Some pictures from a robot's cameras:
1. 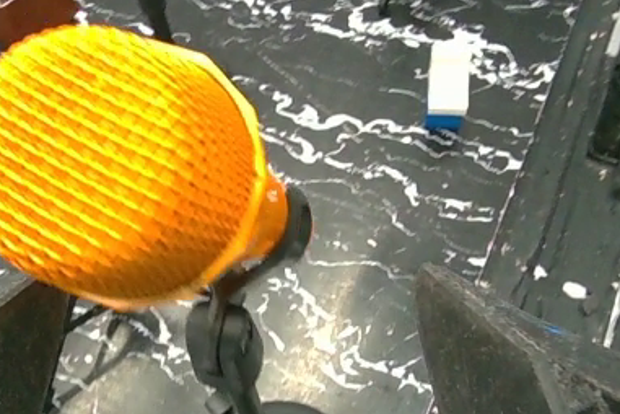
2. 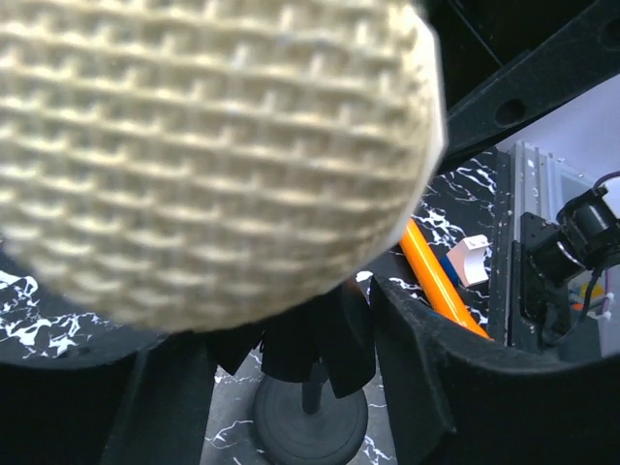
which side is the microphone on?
left
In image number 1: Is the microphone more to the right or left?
left
